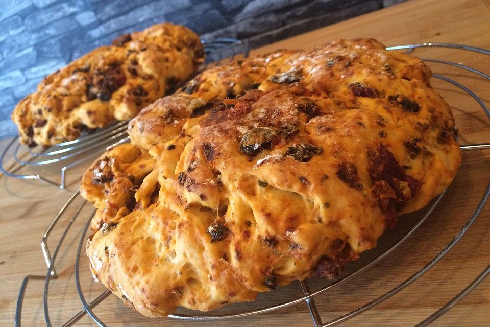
Input: Measure the straight-line distance from the black olive piece at <303, 152> to the golden-brown bread loaf at <268, 174>. I need it in inches.
Output: Roughly 1.0 inches in a straight line.
Input: Measure the straight-line distance from the spot at <295, 260> to the spot at <412, 196>. I need it in inches.
Output: Roughly 3.0 inches in a straight line.
Input: Measure the straight-line distance from the spot at <350, 76> to the spot at <241, 181>. I need it in inches.
Output: Roughly 4.4 inches in a straight line.
Input: Quick one: depth of the black olive piece at <303, 152>? I need it in inches.
Output: 11.7 inches, roughly.
Input: Distance of the golden-brown bread loaf at <268, 174> from camera < 7 inches?
Output: nope
Input: what depth is the spot at <412, 196> at
I need it in inches.
Output: I'd estimate 11.8 inches.
Input: In this image, which is closer: the spot at <350, 76> or the spot at <241, 181>?
Output: The spot at <241, 181> is closer.
Input: What's the camera's distance to the spot at <295, 260>? I need it in inches.
Output: That's 11.1 inches.
